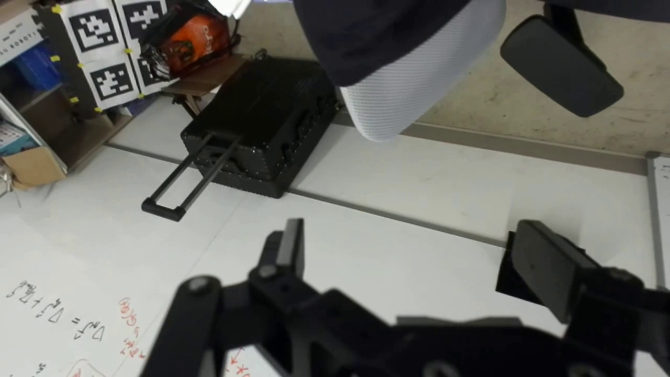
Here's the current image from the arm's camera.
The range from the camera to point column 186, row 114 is 2.07 meters.
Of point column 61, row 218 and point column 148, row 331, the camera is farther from point column 61, row 218.
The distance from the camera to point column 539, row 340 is 0.09 meters.
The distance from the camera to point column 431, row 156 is 1.64 meters.
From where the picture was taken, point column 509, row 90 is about 1.50 meters away.
